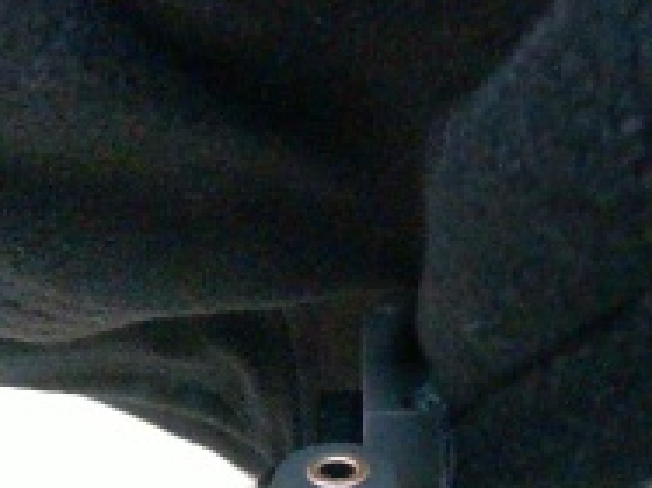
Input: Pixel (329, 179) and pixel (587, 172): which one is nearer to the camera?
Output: pixel (587, 172)
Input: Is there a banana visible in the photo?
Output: No, there isn't one.
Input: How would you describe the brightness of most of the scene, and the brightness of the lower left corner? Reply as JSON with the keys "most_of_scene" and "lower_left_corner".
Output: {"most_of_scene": "dark", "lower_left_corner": "bright white"}
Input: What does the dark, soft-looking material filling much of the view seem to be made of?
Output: It seems to be made of fabric.
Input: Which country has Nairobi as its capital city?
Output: Kenya
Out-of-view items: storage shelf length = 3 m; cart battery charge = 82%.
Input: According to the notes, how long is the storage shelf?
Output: The storage shelf is 3 m long.
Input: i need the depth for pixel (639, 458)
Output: approximately 6.5 cm
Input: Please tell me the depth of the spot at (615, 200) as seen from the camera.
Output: approximately 5.9 cm
